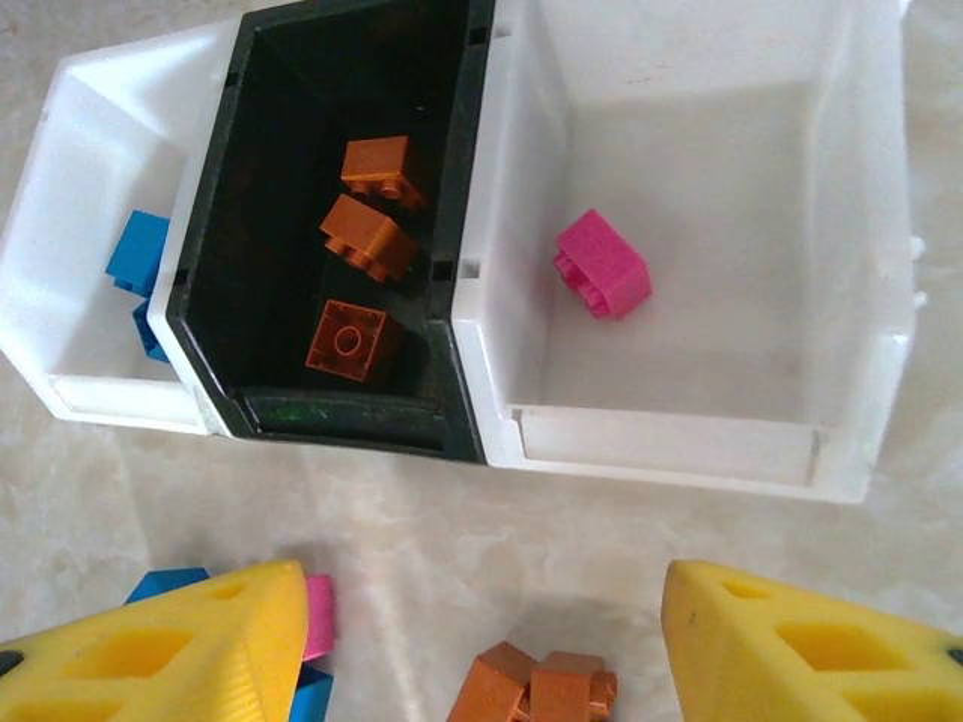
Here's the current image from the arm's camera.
Which one, the orange lego near x=355, y=342 or the pink brick near x=599, y=266, is farther from the gripper's fingertips? Return JSON.
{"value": "orange lego"}
Compared to the pink brick near x=599, y=266, is the black container near x=328, y=74 more to the left or to the right in this photo? Return JSON.
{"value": "left"}
what vertical direction in the picture gets the gripper closer to the black container near x=328, y=74, down or up? Return JSON.
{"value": "up"}
